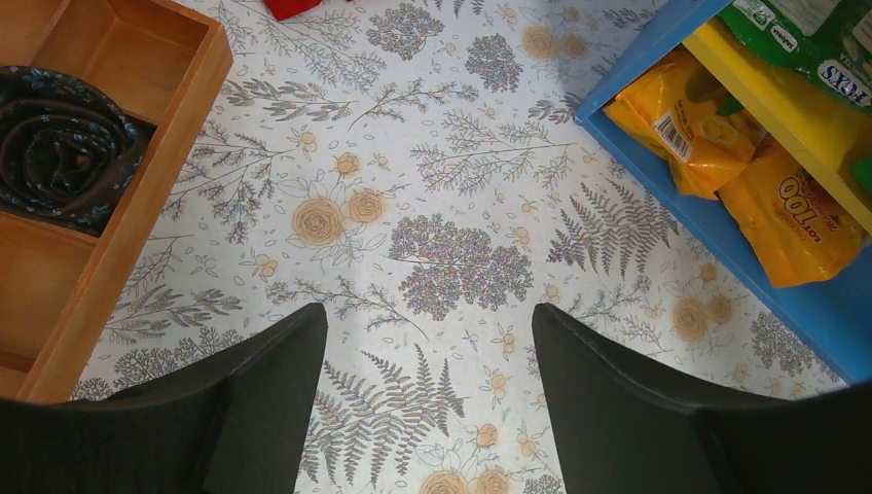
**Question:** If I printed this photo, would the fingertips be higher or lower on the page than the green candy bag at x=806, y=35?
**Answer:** The fingertips are lower in the photo.

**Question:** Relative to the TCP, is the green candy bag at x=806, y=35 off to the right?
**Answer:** Yes.

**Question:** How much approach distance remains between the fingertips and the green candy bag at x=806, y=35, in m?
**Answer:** 0.23 m or so.

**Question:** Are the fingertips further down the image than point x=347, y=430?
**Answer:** No.

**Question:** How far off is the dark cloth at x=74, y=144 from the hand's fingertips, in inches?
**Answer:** The dark cloth at x=74, y=144 is 11 in away.

